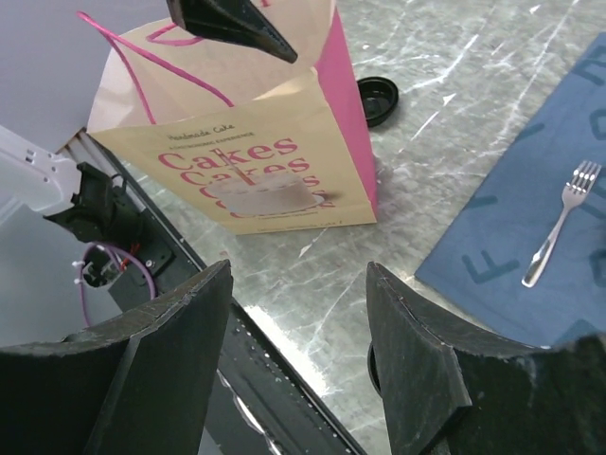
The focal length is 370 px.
- gripper has to go left to reach the paper bag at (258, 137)? (yes/no)
= yes
- Robot, how far are your fingertips from the fork (m)? Just the number.
= 0.432
- Compute the distance along the gripper's forward axis from the finger tips to the paper bag. [m] Just the number.
= 0.171
